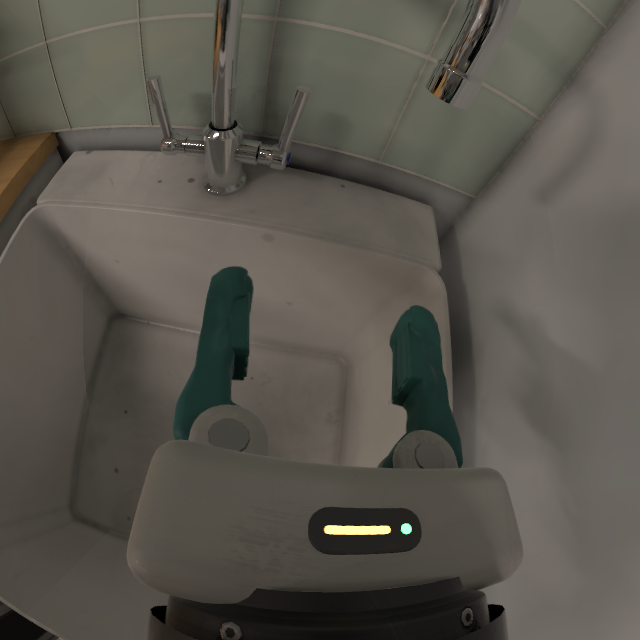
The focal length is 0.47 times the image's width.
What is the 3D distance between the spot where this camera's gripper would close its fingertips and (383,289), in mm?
277

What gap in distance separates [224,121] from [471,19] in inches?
9.33

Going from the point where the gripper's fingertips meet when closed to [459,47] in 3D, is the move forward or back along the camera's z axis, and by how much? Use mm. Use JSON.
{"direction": "back", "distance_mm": 35}

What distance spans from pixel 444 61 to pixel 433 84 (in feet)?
0.047

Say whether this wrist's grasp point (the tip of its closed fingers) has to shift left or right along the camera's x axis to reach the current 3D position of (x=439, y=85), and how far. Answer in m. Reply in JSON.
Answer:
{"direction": "right", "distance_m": 0.056}

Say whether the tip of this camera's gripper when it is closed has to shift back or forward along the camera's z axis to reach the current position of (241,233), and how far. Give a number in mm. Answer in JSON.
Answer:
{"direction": "forward", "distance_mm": 192}

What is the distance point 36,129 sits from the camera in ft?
0.827

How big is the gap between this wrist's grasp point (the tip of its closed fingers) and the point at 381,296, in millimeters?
290

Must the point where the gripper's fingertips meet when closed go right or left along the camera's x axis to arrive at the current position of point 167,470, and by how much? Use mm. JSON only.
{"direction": "left", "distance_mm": 26}

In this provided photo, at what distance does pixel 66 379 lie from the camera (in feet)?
1.277

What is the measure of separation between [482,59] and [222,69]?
208 mm

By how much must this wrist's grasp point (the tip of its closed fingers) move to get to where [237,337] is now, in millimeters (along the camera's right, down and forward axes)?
(-27, 10, -36)

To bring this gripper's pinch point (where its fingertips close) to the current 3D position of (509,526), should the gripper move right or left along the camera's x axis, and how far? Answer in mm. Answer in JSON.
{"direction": "right", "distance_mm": 35}

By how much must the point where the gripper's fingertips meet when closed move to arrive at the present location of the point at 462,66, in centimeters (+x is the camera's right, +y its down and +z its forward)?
(6.4, -11.4, -2.8)

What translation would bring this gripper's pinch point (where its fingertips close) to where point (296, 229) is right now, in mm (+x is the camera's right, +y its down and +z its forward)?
(-28, -93, 194)

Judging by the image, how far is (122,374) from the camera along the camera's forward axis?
492mm

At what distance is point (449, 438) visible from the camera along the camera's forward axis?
7.7cm

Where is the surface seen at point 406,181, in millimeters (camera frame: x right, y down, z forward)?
(116, -185, 364)

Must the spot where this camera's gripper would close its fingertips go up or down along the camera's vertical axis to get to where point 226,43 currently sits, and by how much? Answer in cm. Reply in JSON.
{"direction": "up", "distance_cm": 21.9}

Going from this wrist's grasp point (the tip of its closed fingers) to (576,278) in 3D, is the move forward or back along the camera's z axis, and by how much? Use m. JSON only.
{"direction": "forward", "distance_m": 0.069}
